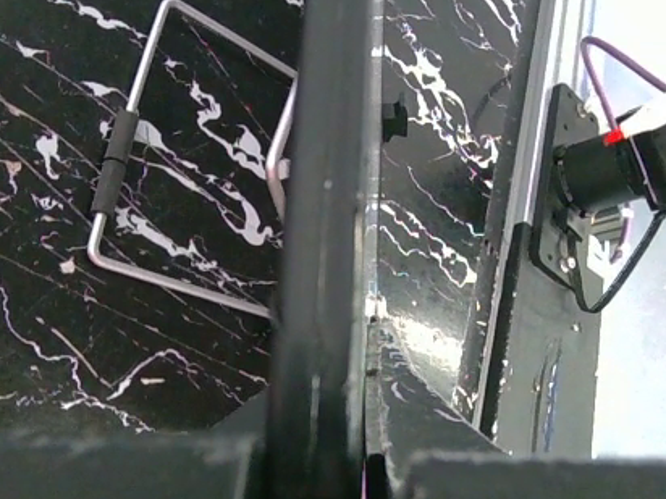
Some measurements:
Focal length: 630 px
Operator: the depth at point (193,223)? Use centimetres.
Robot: Close to 32.9 centimetres.
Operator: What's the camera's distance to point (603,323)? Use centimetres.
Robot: I'd say 55.5 centimetres.
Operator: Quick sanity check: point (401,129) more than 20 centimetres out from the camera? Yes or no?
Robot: Yes.
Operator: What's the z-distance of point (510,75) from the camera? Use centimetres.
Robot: Close to 55.3 centimetres.
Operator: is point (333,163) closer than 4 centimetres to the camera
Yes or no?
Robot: No.
